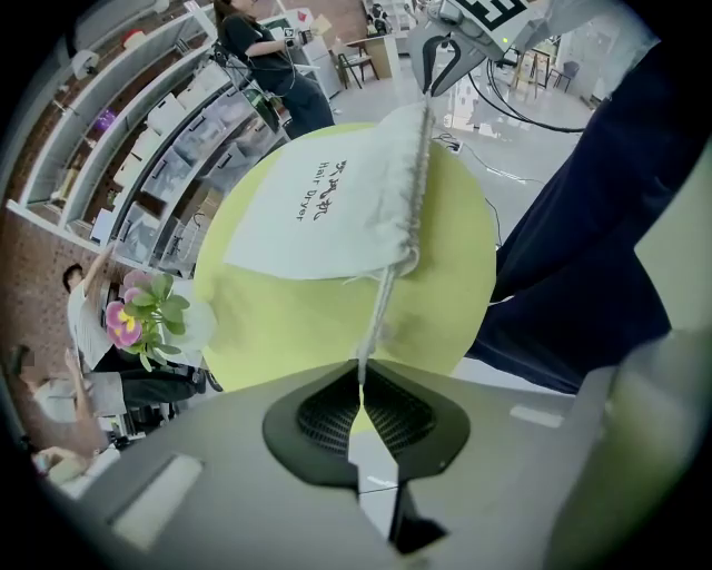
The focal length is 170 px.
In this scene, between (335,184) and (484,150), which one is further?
(484,150)

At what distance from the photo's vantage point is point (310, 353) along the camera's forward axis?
0.546 feet

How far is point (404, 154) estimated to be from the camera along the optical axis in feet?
0.494

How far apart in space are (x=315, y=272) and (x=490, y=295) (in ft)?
0.585

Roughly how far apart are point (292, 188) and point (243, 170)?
1.773 meters

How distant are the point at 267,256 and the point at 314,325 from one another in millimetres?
114

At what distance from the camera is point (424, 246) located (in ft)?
0.536

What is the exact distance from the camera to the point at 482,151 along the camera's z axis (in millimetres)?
902

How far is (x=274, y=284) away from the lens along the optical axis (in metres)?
0.201

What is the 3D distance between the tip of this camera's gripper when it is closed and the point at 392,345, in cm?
4.5

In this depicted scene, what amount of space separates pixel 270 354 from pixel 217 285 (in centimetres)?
16.4

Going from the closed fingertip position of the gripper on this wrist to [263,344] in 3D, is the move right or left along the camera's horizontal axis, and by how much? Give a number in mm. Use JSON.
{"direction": "left", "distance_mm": 127}

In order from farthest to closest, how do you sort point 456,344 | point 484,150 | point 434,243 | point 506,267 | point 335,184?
point 484,150 > point 506,267 > point 335,184 > point 434,243 > point 456,344

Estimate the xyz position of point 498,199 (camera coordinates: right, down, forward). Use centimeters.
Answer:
(84.8, -48.7, 79.1)

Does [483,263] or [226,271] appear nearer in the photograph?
[483,263]

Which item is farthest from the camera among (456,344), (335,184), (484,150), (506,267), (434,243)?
(484,150)

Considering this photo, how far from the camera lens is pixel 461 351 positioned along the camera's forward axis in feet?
0.428

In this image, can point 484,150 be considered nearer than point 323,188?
No

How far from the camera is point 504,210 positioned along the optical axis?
76.6cm

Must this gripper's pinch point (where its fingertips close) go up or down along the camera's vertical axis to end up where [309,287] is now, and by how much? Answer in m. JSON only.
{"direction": "up", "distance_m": 0.045}

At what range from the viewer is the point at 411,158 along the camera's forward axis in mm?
148

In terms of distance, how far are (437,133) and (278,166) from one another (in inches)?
55.93

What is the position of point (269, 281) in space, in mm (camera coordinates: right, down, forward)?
(-116, 2, 204)

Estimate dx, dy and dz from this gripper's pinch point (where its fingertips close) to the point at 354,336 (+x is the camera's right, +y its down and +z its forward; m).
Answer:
(-0.013, 0.002, 0.049)

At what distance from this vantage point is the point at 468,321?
0.135 meters

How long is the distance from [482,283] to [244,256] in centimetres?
30.4

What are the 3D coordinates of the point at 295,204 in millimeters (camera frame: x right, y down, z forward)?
(-89, -106, 216)
